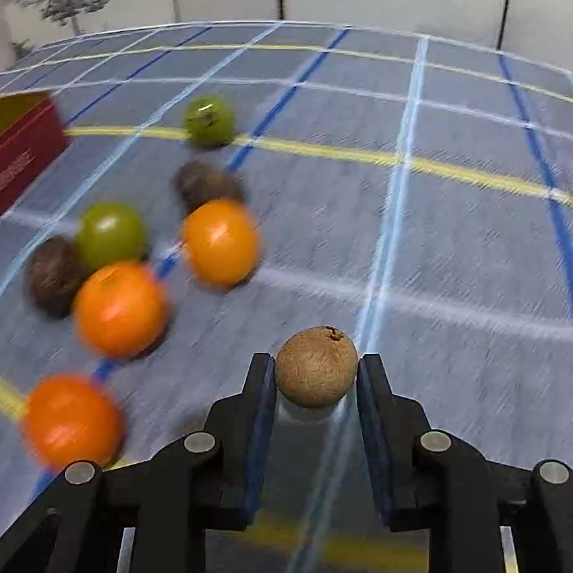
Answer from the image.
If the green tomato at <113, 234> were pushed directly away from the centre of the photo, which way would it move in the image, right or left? left
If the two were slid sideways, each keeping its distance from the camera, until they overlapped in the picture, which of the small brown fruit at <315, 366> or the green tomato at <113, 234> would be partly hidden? the green tomato
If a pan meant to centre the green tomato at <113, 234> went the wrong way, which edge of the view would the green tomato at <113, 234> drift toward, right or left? left
